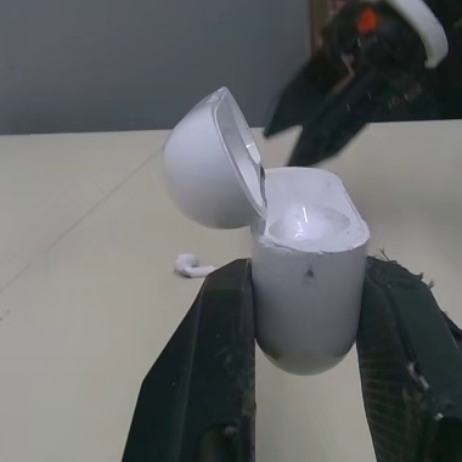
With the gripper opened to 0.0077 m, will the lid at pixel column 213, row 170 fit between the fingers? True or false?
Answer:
false
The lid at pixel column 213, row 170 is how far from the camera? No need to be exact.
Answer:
approx. 0.08 m
